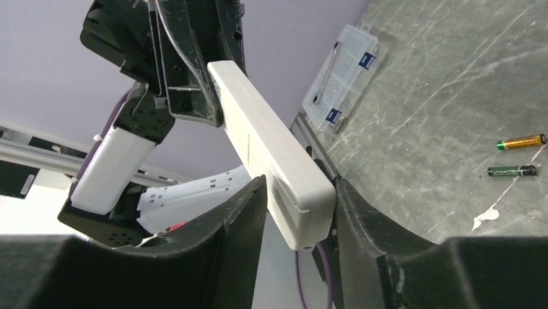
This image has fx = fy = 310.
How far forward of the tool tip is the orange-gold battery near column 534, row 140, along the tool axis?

11.6 cm.

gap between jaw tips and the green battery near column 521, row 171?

26.1 cm.

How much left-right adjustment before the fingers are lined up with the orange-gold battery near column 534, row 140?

Right 22.2 cm.

